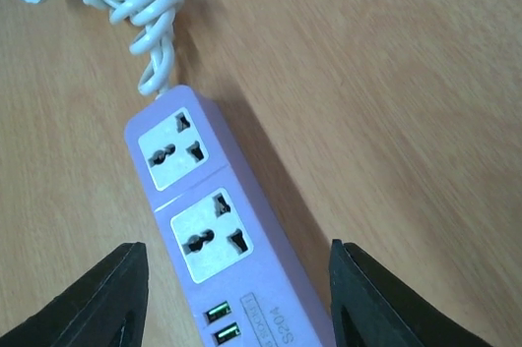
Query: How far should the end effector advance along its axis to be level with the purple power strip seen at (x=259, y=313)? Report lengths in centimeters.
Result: 4.2 centimeters.
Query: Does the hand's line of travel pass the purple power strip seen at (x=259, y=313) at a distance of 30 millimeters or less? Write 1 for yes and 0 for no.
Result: 0
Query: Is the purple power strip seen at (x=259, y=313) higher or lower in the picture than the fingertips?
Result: Lower.
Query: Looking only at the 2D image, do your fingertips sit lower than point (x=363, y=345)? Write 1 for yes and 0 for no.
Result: 0.
